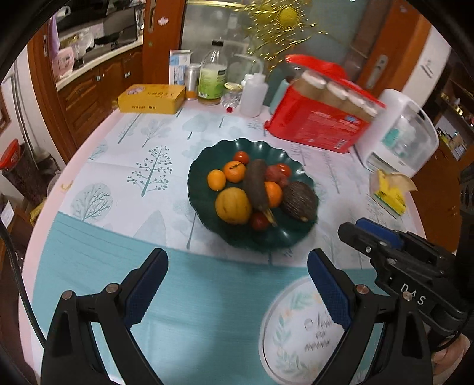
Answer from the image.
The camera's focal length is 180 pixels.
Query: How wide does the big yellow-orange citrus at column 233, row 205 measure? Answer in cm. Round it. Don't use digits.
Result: Five centimetres
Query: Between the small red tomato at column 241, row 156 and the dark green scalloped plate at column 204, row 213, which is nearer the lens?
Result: The dark green scalloped plate
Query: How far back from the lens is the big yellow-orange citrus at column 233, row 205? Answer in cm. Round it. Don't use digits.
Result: Twenty-five centimetres
